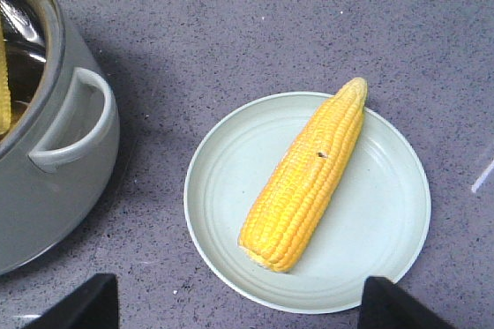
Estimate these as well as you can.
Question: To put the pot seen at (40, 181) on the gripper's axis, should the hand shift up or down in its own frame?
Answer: Down.

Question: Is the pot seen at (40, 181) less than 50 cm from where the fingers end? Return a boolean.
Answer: True

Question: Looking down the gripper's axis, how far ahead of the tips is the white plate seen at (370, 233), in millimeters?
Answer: Approx. 219 mm.

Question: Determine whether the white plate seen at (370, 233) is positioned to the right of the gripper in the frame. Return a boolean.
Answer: True

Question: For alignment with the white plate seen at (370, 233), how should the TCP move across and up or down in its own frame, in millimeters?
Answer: Right 105 mm; down 83 mm.

